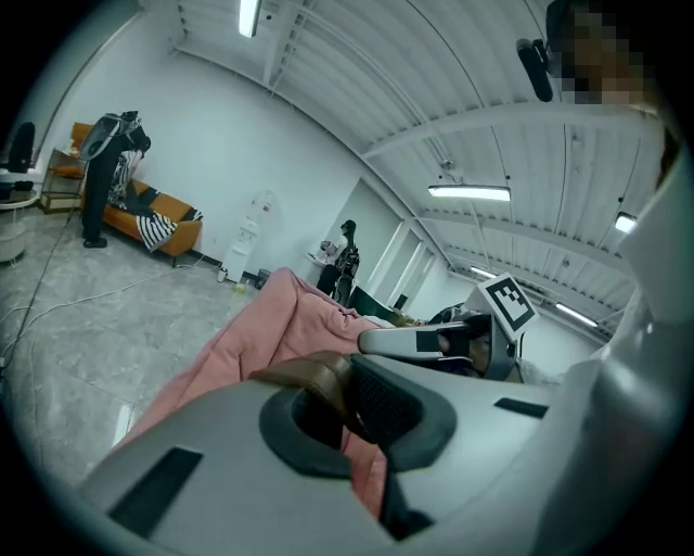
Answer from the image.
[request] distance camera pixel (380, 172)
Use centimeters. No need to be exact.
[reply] 264 centimeters.
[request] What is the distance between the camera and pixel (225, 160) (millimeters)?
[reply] 1575 millimeters.
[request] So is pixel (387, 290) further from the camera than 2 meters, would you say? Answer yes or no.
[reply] Yes.
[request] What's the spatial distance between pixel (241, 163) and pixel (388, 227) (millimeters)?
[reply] 3002 millimeters.
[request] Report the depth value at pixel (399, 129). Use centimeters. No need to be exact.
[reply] 168 centimeters.
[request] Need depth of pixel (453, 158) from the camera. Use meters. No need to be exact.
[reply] 1.63 meters.
